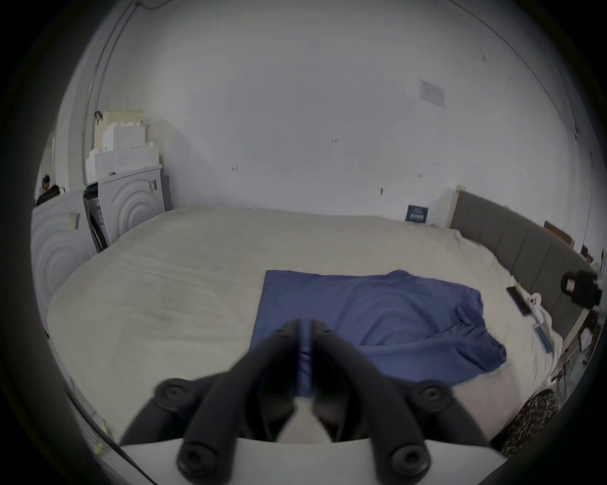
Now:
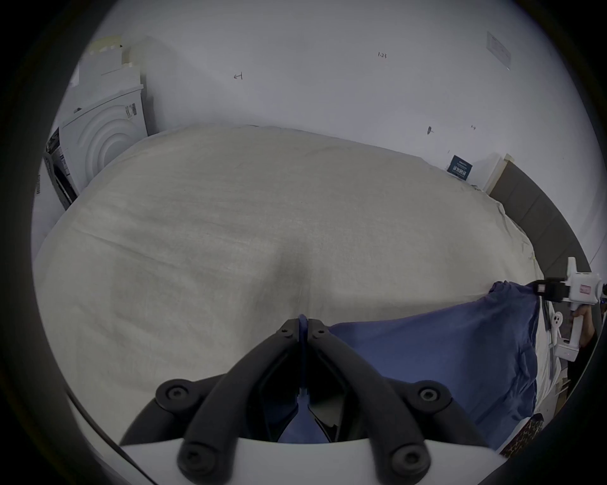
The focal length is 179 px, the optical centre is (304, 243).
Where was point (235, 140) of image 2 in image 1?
[235, 221]
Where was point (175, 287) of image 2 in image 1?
[204, 295]
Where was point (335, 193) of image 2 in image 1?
[296, 251]
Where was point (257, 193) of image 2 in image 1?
[249, 254]
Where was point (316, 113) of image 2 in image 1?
[293, 196]
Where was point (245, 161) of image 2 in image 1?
[242, 235]
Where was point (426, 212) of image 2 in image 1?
[364, 254]
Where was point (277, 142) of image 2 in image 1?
[263, 221]
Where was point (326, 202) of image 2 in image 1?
[289, 256]
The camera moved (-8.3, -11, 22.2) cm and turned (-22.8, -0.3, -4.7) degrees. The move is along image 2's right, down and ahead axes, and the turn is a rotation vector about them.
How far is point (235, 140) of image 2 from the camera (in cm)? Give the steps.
Match in image 1: (235, 221)
Lens distortion: too large to triangulate
Depth by eye ~ 52.8 cm
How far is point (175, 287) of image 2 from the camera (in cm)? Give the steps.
Match in image 1: (204, 295)
Lens distortion: too large to triangulate
Depth by eye ~ 19.1 cm
